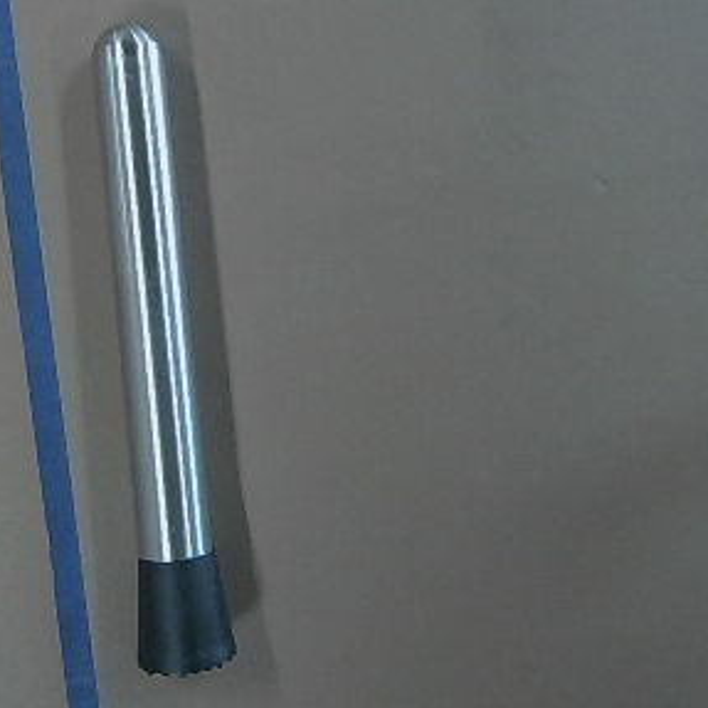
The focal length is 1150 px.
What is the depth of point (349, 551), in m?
0.397
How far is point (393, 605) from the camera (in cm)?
39.9
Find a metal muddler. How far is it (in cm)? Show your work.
Position in the image: (183, 615)
Edges: (142, 29), (187, 671)
Span in the image = √((187 - 142)² + (671 - 29)²) = 644 px
True span ≈ 20.7 cm
Distance from the camera = focal length · true span / span in the image = 1150 · 20.7 / 644 = 37.0 cm
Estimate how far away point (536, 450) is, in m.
0.409
